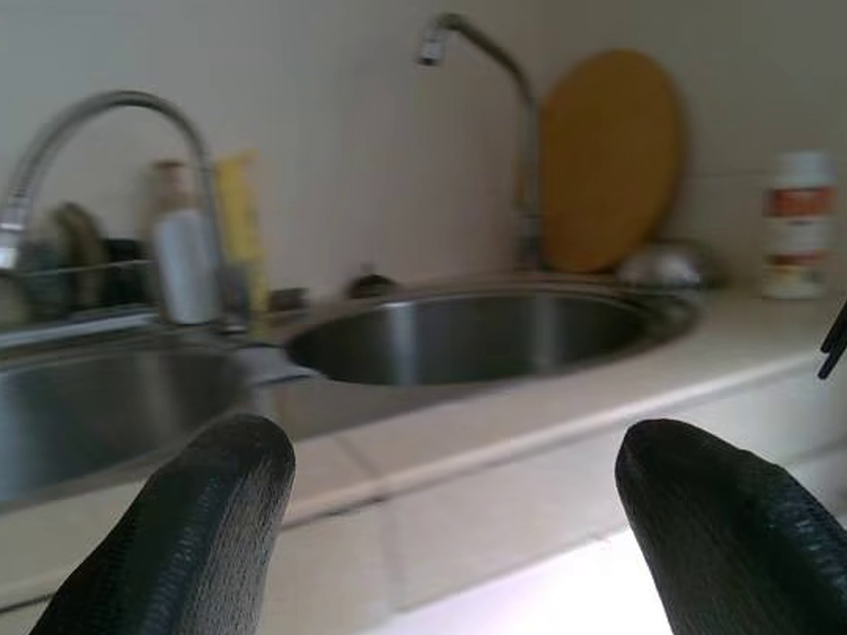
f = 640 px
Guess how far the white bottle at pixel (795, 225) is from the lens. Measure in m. 0.588
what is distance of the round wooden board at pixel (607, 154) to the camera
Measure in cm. 79.6
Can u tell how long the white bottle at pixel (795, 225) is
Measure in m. 0.134
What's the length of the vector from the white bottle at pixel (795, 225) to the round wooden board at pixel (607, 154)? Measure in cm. 27.3
